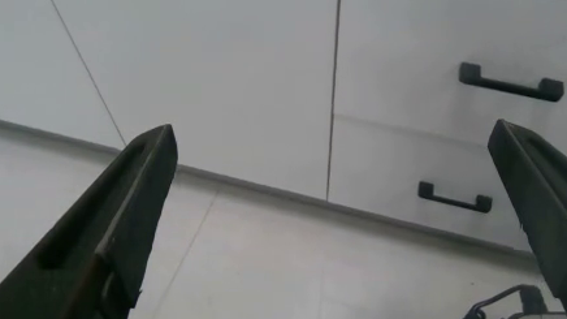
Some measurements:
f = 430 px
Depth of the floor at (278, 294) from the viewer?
28.1 in
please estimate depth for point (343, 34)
18.0 in
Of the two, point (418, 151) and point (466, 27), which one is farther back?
point (418, 151)
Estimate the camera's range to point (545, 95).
16.5 in
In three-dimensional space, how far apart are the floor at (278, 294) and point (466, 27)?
20.0 in
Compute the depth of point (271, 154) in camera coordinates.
26.4 in
